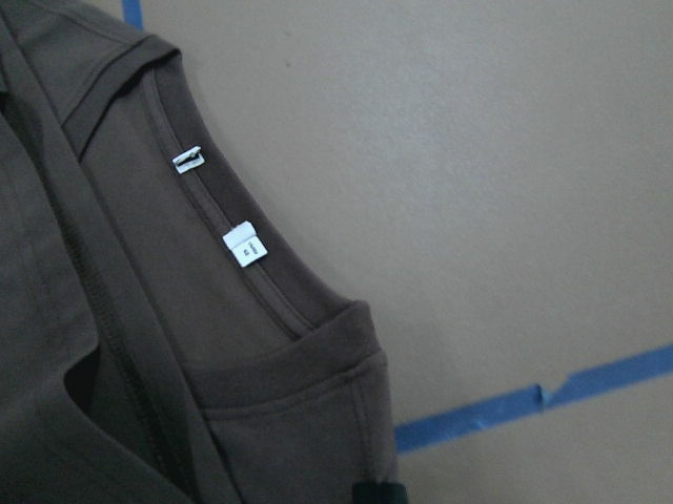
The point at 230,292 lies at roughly 19.4 cm from the camera.
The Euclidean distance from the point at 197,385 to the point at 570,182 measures 17.7 cm.
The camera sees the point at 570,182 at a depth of 21.4 cm.
